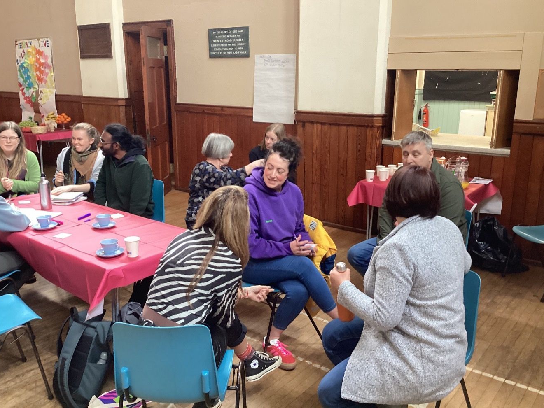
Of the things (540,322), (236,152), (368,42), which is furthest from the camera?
(236,152)

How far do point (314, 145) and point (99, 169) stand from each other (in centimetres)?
219

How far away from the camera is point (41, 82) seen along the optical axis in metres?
7.85

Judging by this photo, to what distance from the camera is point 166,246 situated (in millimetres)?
2420

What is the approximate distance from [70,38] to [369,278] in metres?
7.06

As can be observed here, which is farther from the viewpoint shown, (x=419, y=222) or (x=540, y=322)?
(x=540, y=322)

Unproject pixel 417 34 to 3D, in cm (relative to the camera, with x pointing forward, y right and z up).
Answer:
(424, 127, 148)

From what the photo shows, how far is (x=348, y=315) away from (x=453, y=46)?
10.0ft

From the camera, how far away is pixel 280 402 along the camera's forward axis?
2.26 m

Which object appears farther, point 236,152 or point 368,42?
point 236,152

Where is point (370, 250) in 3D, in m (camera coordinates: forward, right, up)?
(3.11, 0.63, -0.30)

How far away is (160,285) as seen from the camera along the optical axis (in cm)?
179

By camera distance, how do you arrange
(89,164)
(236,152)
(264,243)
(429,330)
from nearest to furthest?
(429,330), (264,243), (89,164), (236,152)

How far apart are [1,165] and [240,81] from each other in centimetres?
279

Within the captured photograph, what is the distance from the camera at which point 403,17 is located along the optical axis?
4287mm

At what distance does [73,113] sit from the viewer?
24.6 feet

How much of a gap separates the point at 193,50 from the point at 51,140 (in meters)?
2.38

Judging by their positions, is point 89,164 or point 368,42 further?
point 368,42

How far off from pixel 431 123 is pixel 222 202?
228 inches

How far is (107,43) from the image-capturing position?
6523 millimetres

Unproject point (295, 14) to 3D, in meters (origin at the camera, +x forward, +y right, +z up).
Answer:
(4.96, 0.24, 1.94)

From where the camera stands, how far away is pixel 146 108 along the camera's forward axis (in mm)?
5731

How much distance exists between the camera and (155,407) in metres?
2.12
